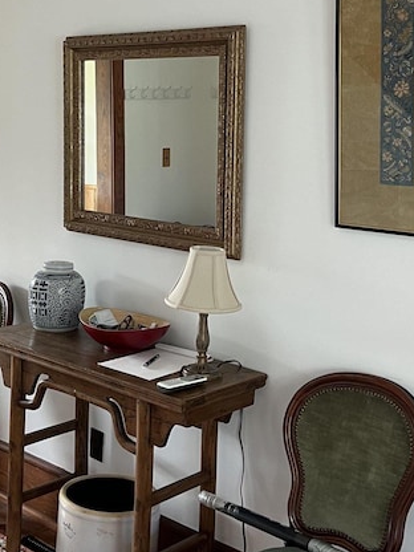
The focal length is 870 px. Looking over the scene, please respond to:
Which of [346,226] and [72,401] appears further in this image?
[72,401]

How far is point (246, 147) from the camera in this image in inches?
101

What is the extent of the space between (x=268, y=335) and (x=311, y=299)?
195mm

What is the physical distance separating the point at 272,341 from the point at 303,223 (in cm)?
37

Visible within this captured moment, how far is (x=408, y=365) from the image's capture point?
232cm

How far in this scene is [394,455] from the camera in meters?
2.23

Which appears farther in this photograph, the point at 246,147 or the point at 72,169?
the point at 72,169

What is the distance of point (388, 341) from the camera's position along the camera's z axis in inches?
92.5

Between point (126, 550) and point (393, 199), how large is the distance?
4.17 ft

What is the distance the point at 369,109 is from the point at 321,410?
80cm

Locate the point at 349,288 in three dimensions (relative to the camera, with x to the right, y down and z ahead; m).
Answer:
(0.39, 0.03, 2.41)

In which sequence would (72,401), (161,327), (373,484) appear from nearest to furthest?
(373,484), (161,327), (72,401)

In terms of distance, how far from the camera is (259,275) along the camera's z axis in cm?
260

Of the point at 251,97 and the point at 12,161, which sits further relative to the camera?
the point at 12,161

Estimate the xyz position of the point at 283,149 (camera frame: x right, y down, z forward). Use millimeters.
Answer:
(219, -364, 2481)

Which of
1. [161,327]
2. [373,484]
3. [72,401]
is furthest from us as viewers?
[72,401]

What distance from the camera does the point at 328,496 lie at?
2.32 metres

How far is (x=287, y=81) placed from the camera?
2.44m

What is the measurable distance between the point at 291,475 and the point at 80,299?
93 cm

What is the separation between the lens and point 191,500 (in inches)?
113

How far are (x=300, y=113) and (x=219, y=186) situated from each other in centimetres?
35

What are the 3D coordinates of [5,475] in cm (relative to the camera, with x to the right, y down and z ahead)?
(-82, 80, 358)

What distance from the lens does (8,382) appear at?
9.43ft
